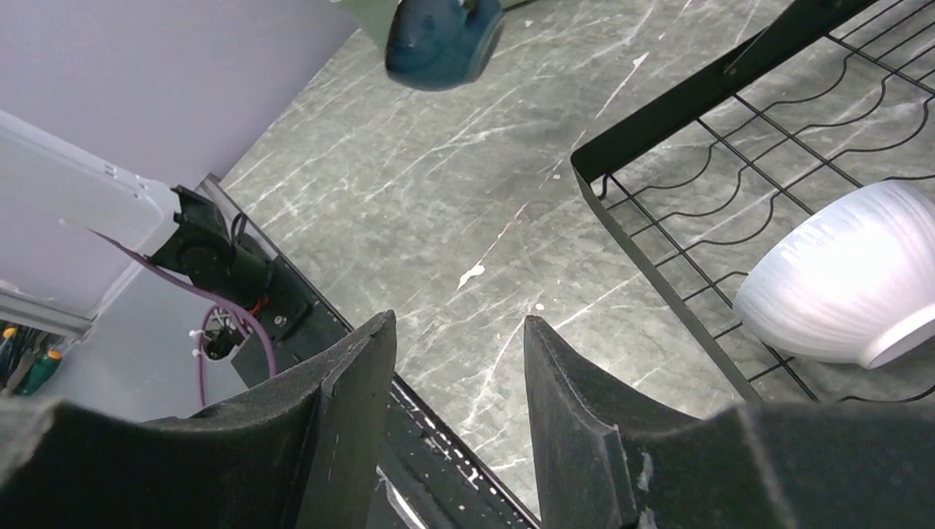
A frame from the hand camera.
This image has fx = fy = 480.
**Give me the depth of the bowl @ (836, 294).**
It's 9.7 inches away.

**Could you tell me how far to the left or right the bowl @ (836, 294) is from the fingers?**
My estimate is 7.6 inches to the right.

